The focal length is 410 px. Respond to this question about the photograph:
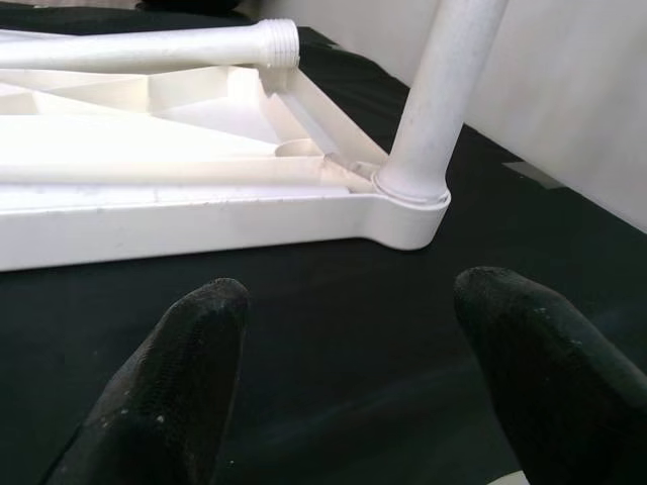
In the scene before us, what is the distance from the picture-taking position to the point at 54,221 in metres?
0.227

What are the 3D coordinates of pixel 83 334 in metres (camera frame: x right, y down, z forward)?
(-0.128, 0.049, 0.215)

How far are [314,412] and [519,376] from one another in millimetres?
150

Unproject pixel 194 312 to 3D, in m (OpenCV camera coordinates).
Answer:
(-0.025, 0.013, 0.077)

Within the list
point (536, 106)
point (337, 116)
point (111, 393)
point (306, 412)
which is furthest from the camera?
point (536, 106)

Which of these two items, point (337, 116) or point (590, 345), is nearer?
point (590, 345)

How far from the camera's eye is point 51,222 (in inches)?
8.91

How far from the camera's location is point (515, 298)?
0.079 meters

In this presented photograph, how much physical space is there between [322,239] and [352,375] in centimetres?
10.9

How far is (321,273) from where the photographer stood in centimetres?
28.0

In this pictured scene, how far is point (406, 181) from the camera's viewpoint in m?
0.275

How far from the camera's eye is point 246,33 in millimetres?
423

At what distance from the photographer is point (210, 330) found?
0.076 m

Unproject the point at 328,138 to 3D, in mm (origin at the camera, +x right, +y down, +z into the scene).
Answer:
(2, -102, 406)

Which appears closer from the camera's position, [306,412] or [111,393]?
[111,393]

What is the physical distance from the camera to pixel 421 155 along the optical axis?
26.8 cm

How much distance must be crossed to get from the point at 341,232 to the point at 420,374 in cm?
11.4

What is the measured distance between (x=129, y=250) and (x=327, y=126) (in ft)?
0.767

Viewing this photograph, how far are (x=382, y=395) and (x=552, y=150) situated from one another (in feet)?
1.349

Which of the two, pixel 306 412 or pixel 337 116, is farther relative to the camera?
pixel 337 116

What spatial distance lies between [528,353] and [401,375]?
16.7cm

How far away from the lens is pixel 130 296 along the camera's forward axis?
9.38 inches

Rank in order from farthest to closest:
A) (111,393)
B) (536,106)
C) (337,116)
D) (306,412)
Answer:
(536,106), (337,116), (306,412), (111,393)
